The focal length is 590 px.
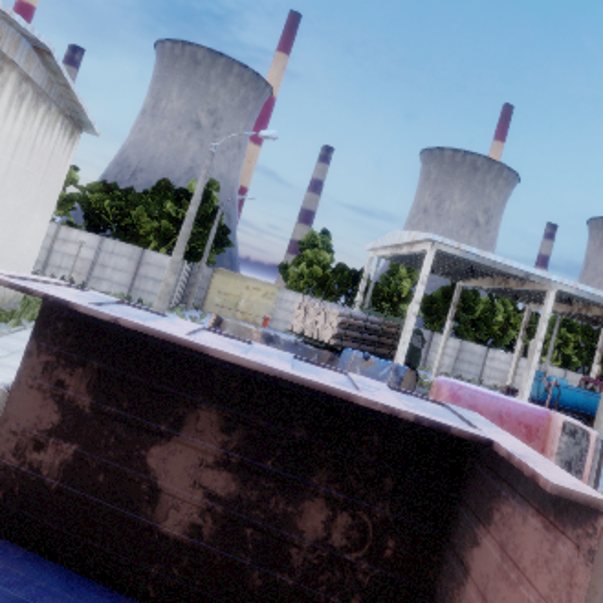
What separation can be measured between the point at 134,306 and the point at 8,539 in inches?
120

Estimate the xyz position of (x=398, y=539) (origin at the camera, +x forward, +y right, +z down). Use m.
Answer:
(6.08, 1.03, 2.41)

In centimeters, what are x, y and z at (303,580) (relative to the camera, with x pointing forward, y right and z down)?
(642, 9, 287)

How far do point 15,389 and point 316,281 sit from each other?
49.8 metres

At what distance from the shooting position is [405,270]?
2300 inches

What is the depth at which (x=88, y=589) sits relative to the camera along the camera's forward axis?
7.19 metres

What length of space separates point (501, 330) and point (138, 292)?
35845 mm

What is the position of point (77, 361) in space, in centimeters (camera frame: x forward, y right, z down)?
(778, -257, 69)

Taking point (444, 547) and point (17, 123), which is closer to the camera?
point (444, 547)

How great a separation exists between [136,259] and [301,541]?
130 feet

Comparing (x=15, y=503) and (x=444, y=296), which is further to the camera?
(x=444, y=296)

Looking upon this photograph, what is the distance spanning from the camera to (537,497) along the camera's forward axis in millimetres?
4185

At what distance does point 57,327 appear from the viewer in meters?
7.95

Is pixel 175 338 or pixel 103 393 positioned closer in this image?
pixel 175 338

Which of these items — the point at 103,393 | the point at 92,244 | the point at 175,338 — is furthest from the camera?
the point at 92,244

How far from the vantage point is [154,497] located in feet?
23.6

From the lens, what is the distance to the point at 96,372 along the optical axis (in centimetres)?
766

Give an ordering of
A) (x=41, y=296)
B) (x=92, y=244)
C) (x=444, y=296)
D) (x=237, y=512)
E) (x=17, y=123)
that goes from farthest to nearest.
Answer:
(x=444, y=296) → (x=92, y=244) → (x=17, y=123) → (x=237, y=512) → (x=41, y=296)

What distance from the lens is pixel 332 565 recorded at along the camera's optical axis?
6.32 meters

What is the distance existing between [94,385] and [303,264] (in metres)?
60.3

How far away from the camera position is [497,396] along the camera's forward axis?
770cm

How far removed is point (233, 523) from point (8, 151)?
58.6 feet

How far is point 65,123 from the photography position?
24.8 m
